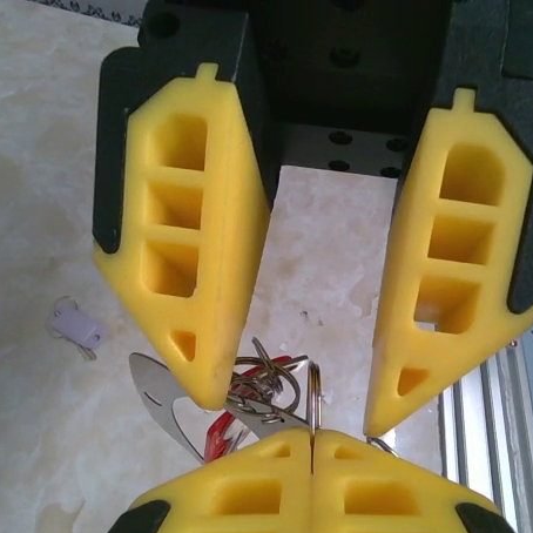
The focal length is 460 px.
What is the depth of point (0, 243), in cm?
40.7
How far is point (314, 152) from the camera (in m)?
0.138
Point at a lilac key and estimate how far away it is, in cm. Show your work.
Position in the image: (71, 322)
Endpoints: (69, 339), (85, 314)
Apparent size = √((85 - 69)² + (339 - 314)²) = 30 px
Real size ≈ 2.3 cm
Depth = focal length × real size / apparent size = 460 × 2.3 / 30 = 35.3 cm
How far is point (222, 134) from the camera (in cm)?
8.6
